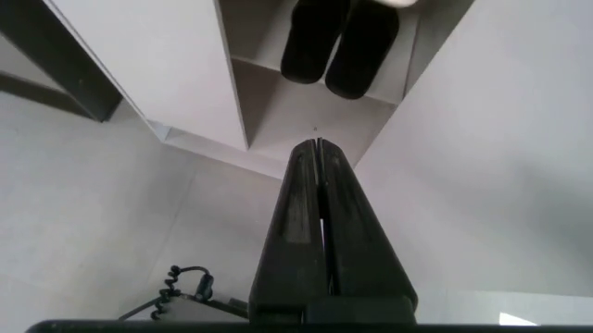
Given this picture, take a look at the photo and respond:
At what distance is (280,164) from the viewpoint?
29.30 inches

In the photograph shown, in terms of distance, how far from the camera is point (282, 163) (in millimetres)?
741
